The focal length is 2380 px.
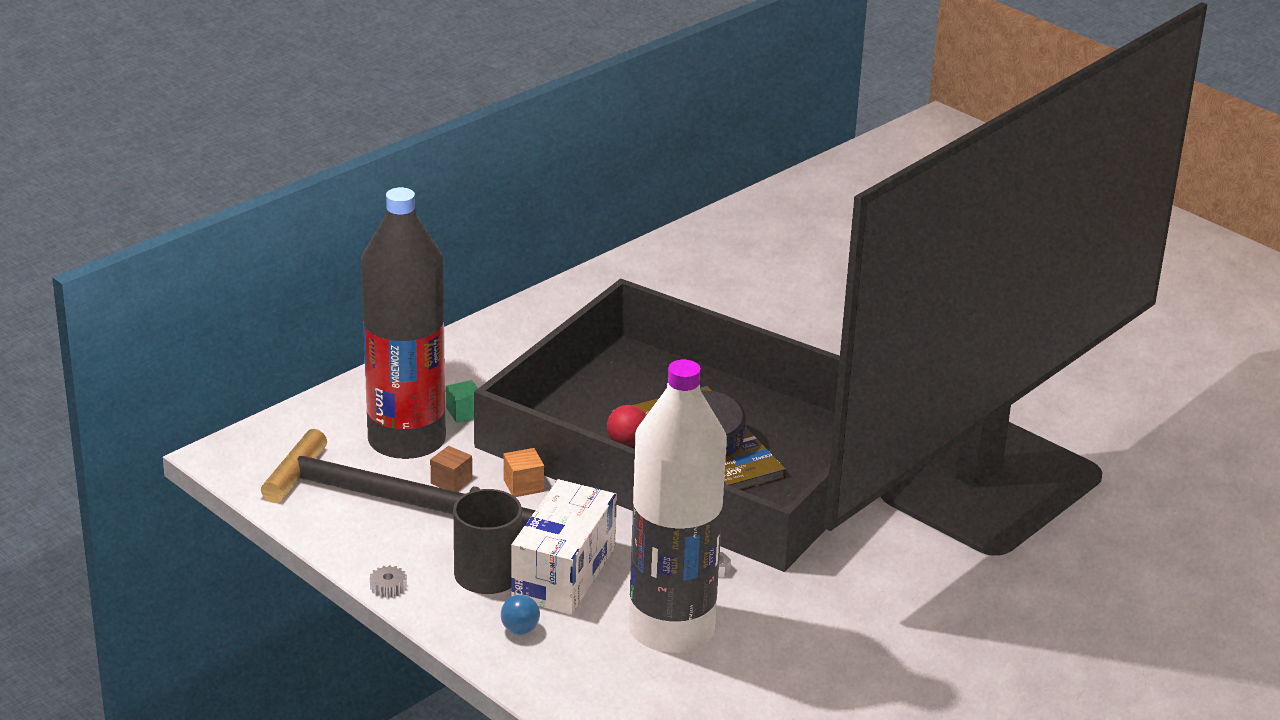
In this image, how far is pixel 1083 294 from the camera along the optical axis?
261.2cm

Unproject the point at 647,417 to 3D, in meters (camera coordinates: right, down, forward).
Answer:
(0.007, 0.055, 2.278)

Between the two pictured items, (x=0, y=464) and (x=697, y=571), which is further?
(x=0, y=464)

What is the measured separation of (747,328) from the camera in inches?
108.58

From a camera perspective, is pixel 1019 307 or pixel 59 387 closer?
pixel 1019 307

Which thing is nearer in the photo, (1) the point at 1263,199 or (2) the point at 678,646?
(2) the point at 678,646

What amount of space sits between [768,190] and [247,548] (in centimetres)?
83.7

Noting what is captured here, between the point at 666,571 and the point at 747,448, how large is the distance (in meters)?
0.36

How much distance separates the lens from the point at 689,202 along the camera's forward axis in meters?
3.39

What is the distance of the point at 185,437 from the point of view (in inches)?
113.00

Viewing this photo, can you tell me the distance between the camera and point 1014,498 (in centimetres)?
260.0

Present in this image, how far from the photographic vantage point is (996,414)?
256.4cm

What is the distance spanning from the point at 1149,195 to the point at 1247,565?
1.394ft

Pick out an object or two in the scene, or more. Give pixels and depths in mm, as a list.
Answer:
- box (564,546): 2401 mm

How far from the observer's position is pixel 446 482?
2.59 m

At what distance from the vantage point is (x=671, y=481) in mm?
2265

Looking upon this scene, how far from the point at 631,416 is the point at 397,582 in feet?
1.14

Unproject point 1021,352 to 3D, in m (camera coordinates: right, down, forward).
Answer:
(0.410, -0.008, 2.551)
